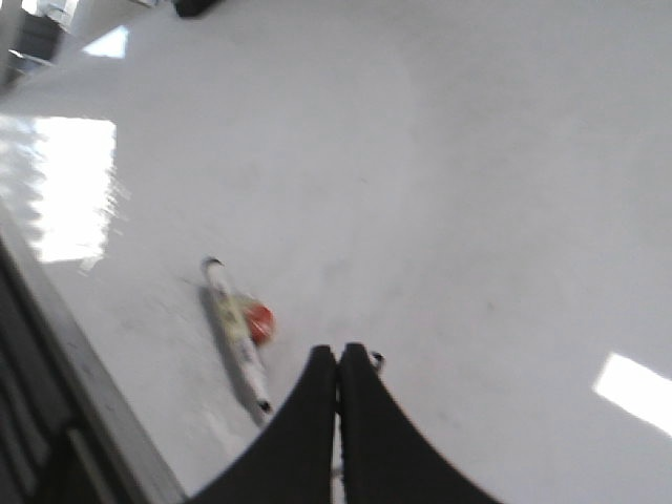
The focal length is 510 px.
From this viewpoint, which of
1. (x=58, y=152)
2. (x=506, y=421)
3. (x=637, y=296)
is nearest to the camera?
(x=506, y=421)

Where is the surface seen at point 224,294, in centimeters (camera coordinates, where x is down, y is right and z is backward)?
(3.9, -8.4, -37.4)

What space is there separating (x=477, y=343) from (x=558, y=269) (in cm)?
7.5

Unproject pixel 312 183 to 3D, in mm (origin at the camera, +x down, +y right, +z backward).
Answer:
(-51, -24, -452)

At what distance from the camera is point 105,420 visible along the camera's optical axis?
13.57 inches

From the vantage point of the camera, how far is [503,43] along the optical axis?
497 millimetres

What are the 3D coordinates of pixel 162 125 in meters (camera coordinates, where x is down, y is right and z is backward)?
(-0.130, -0.200, -0.581)

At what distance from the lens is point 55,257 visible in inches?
18.94

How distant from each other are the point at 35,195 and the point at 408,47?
1.409 feet

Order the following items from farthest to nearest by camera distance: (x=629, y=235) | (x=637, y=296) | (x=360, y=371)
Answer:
(x=629, y=235)
(x=637, y=296)
(x=360, y=371)

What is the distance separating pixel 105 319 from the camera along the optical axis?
0.414m

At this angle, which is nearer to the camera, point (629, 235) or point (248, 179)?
point (629, 235)

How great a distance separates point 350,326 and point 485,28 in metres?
0.347

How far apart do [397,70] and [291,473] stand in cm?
49.4

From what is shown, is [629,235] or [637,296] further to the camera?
[629,235]

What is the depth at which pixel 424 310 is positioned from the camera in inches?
13.54

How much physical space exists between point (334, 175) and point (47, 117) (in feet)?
1.485

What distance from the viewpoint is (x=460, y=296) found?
1.125 feet

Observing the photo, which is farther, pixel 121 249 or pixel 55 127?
pixel 55 127

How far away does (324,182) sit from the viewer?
1.471 ft

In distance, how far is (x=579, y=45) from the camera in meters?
0.468

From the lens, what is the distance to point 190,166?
20.33 inches

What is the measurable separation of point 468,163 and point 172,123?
1.115 feet
